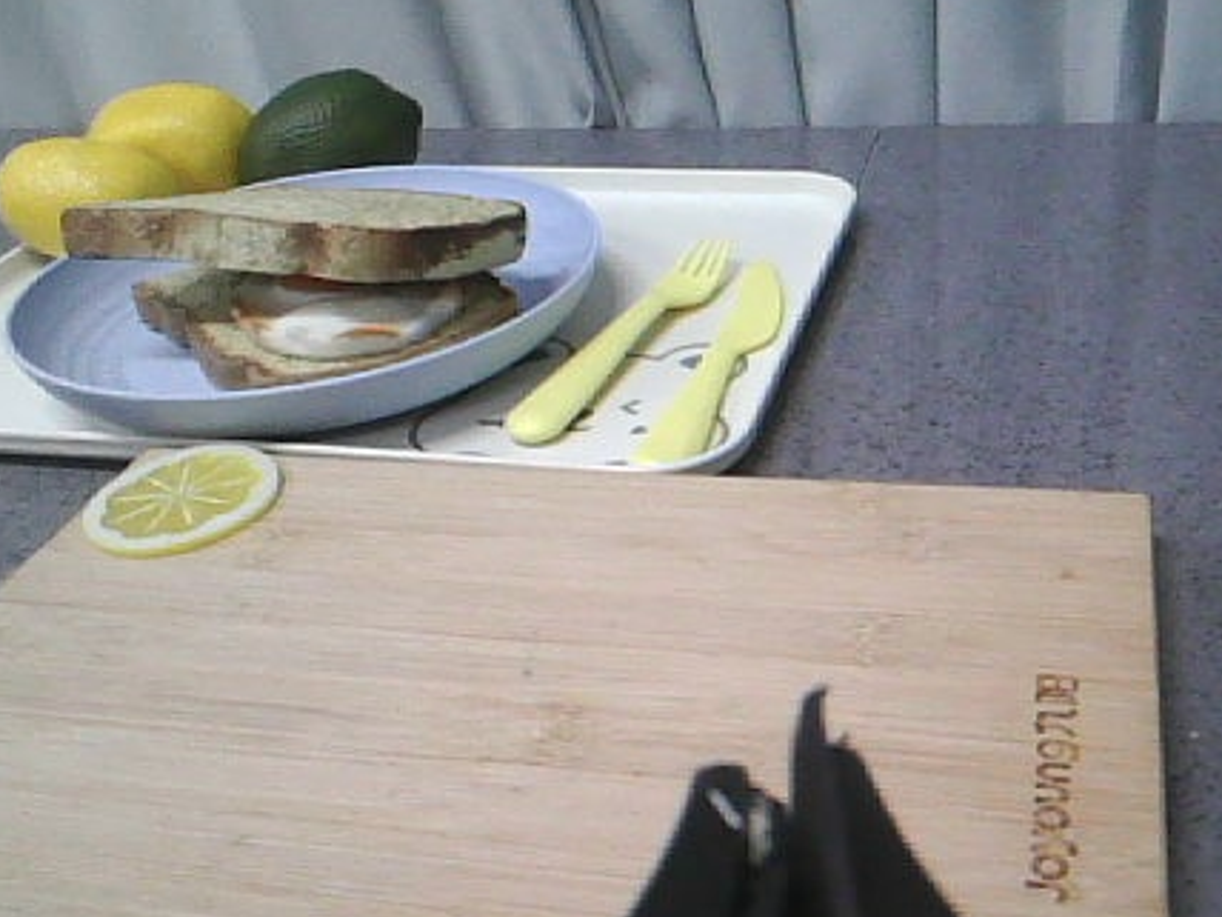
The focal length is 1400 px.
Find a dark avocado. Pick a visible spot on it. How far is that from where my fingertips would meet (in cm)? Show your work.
Where the fingertips would meet: pixel (792, 867), depth ≈ 11.7 cm
Dark avocado: pixel (329, 124), depth ≈ 64.1 cm
Ahead = object depth − fingertip depth = 64.1 − 11.7 = 52.4 cm
Right of the fingertips ≈ -19.6 cm
Down from the fingertips ≈ -19.4 cm
Total distance = √(ahead² + right² + down²) = √(52.4² + (-19.6)² + (-19.4)²) = 59.2 cm
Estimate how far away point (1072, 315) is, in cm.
54.8
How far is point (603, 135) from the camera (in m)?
0.772
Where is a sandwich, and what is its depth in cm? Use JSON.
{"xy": [312, 307], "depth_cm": 50.1}
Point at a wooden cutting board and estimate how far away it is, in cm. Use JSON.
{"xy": [512, 684], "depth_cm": 36.0}
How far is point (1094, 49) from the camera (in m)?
0.714
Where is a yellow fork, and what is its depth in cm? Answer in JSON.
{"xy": [615, 344], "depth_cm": 53.0}
